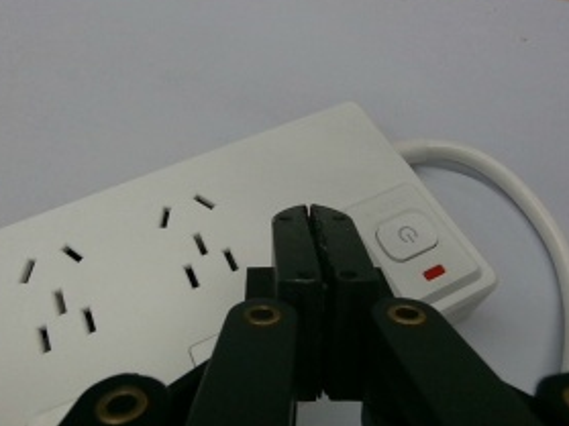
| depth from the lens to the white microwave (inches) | white microwave not found |
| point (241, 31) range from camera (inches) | 9 |
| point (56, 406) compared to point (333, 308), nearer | point (333, 308) |
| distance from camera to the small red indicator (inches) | 5 |
